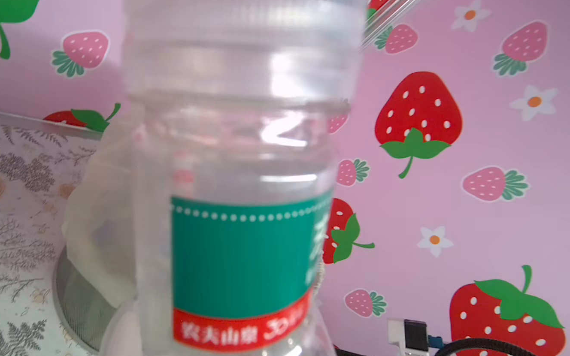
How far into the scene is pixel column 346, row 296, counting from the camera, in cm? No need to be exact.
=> Depth: 79 centimeters.
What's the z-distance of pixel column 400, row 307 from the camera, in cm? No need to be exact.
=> It's 74 centimeters away.
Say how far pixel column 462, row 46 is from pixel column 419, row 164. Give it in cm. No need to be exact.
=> Roughly 24 centimeters.
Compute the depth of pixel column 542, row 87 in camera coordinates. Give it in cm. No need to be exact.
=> Close to 66 centimeters.
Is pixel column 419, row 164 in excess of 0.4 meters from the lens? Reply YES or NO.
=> YES.
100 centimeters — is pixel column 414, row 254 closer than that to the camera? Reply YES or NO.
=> YES.
